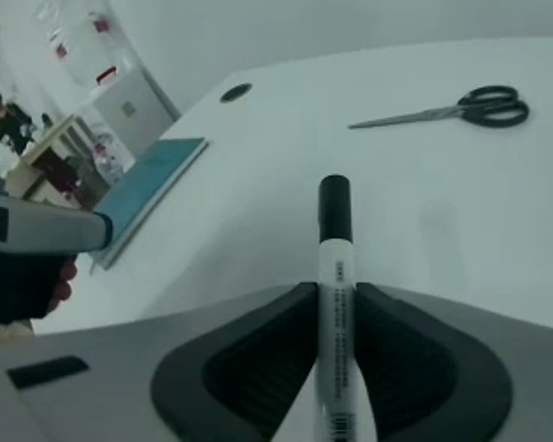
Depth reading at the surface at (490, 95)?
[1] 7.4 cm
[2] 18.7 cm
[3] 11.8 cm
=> [2]
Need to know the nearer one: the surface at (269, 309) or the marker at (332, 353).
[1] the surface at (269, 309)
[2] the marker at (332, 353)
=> [1]
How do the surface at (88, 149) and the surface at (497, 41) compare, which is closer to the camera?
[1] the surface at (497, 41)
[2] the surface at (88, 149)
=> [1]
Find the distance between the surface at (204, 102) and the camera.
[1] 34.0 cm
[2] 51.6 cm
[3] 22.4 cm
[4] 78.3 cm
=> [2]
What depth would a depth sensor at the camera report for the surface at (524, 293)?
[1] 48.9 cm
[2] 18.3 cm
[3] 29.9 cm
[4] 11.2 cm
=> [4]
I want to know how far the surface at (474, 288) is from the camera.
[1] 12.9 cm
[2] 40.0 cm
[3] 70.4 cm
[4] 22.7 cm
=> [1]
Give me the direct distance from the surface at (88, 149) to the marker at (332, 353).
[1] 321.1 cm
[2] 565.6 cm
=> [1]
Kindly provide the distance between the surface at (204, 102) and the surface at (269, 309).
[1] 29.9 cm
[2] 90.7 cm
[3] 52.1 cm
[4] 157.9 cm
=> [3]
